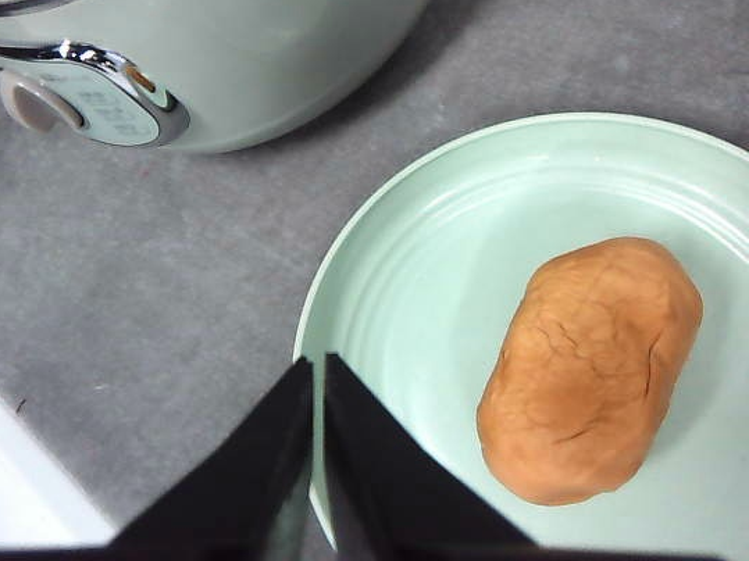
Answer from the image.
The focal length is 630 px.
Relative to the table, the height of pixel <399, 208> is 1.8 centimetres.
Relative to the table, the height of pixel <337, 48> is 5.7 centimetres.
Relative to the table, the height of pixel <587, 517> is 0.0 centimetres.
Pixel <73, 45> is 11.6 centimetres above the table.
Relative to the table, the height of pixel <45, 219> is 0.0 centimetres.
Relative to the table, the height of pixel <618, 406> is 5.4 centimetres.
